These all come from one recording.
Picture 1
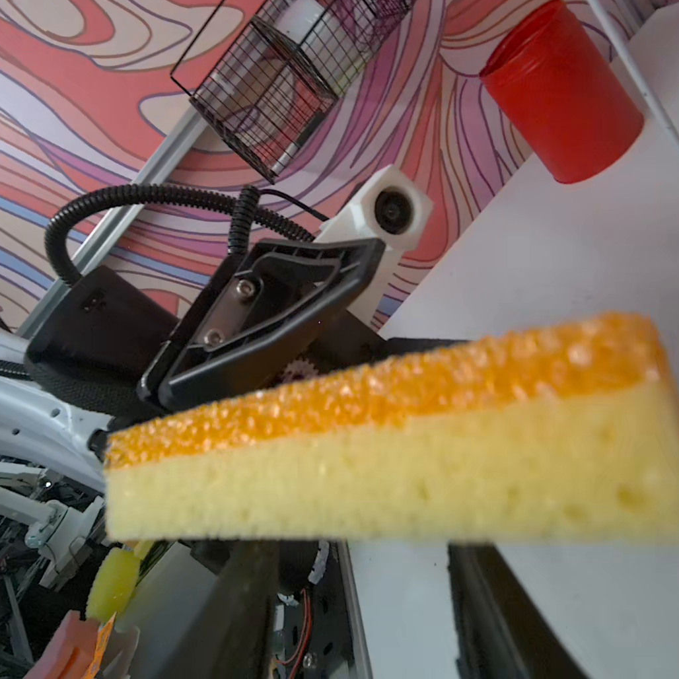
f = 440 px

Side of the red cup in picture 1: right.
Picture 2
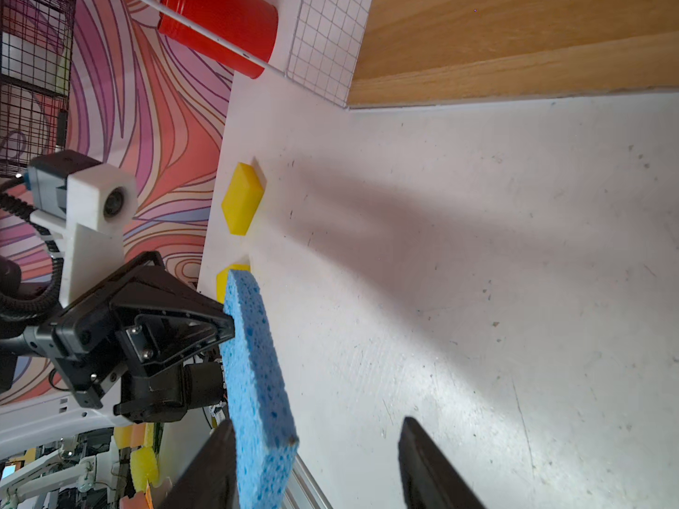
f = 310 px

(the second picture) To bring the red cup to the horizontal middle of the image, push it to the right.
